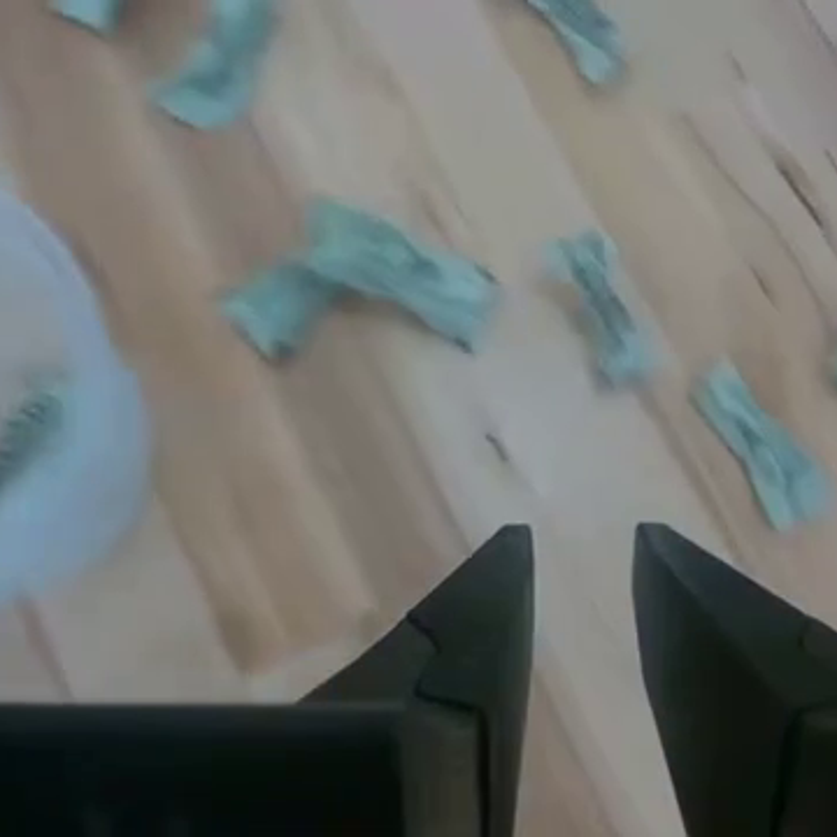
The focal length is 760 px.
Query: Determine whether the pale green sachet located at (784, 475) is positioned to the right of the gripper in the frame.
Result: Yes
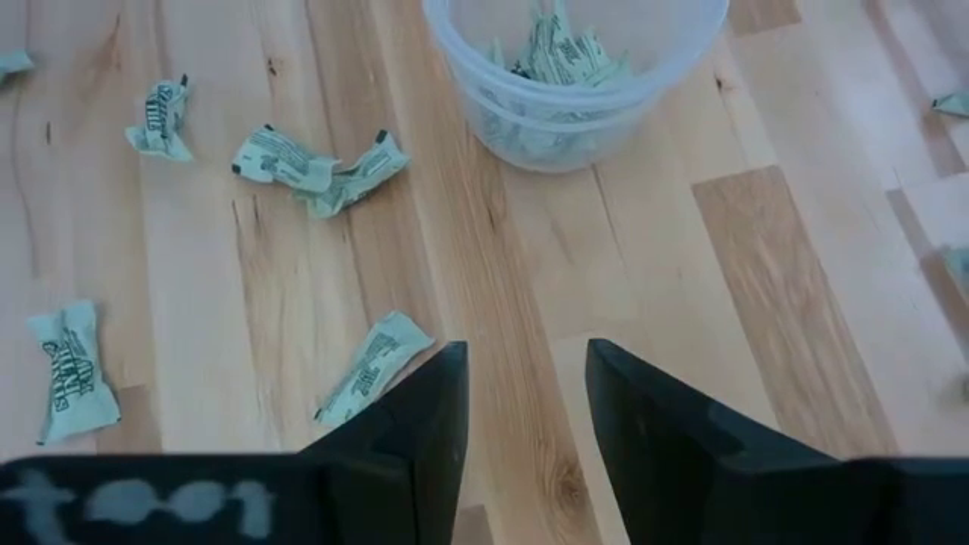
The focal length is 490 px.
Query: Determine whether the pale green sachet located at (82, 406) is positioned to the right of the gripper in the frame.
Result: No
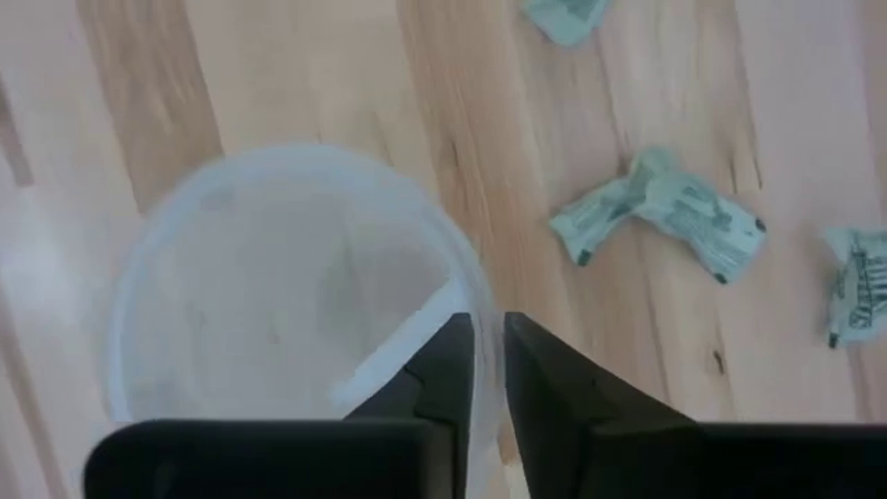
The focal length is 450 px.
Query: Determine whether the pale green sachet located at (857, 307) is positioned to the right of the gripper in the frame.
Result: Yes
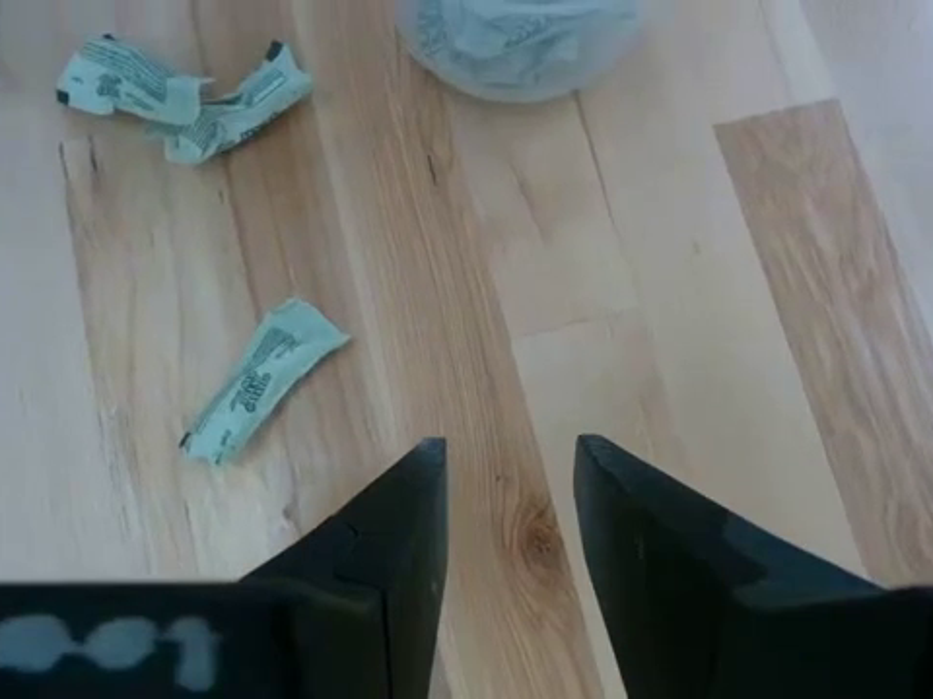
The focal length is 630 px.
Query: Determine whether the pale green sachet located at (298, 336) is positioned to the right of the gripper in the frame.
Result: No
